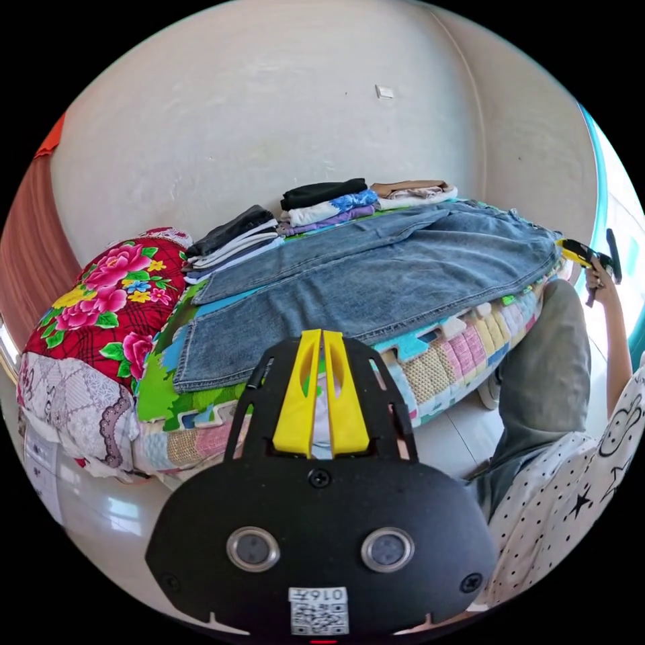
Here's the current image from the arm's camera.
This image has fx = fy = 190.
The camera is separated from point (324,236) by 58 cm.
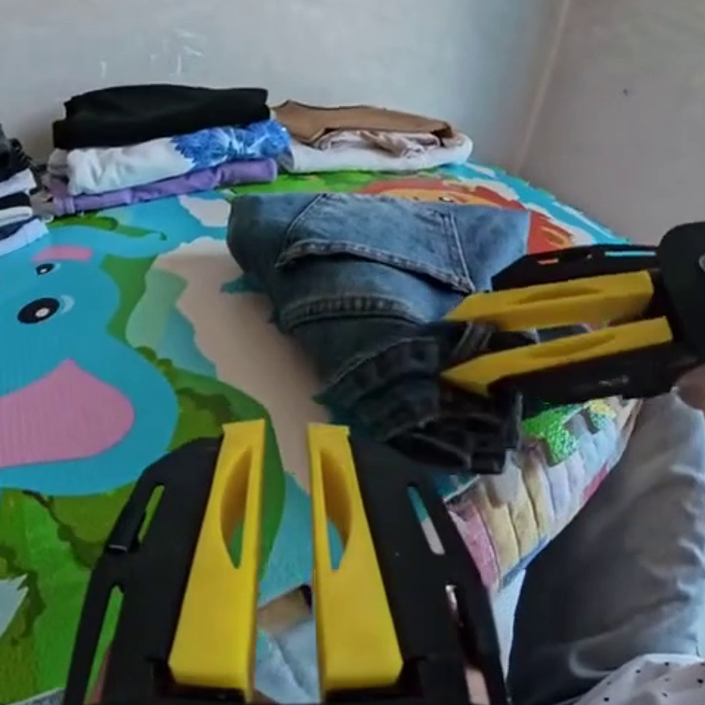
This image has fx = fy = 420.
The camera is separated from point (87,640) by 5 cm.
